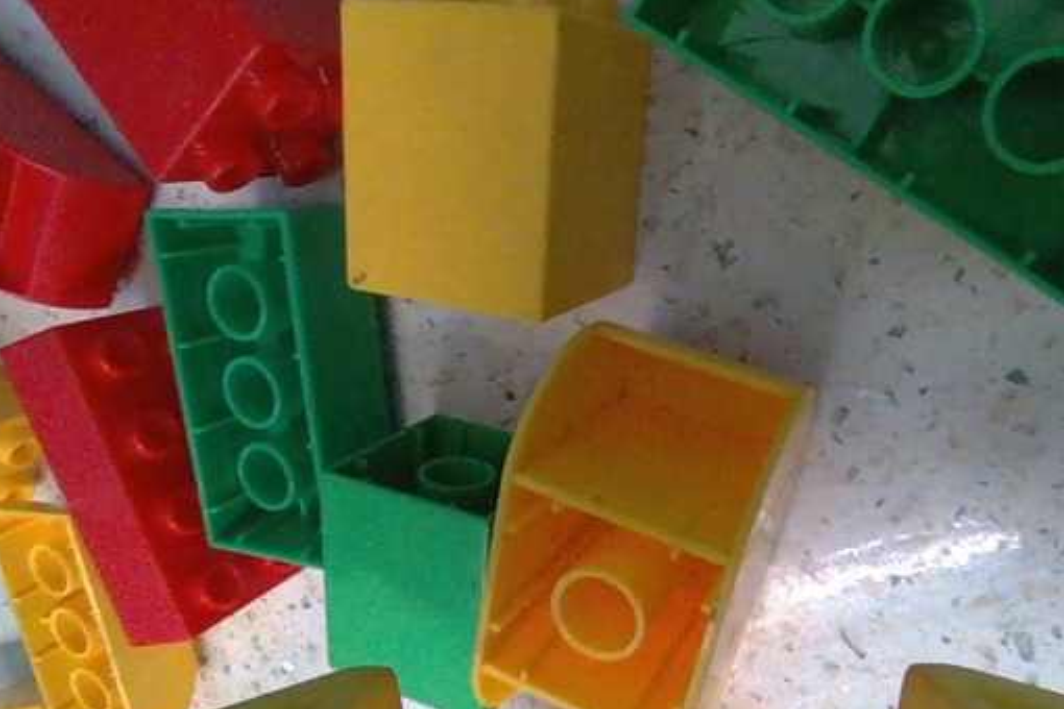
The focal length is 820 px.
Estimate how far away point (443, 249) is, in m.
0.109
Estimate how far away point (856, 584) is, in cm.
13.4
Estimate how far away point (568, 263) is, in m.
0.111
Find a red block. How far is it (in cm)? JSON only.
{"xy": [190, 7], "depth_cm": 11.3}
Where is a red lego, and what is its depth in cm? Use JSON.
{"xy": [57, 205], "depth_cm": 15.3}
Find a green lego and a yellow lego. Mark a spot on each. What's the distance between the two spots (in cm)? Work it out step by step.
Green lego: at (274, 345), depth ≈ 14.3 cm
Yellow lego: at (493, 96), depth ≈ 10.0 cm
Gap in the image plane ≈ 5.4 cm
Depth gap = 14.3 - 10.0 = 4.3 cm
Distance = √(gap in the image plane² + depth gap²) = √(5.4² + 4.3²) = 6.9 cm
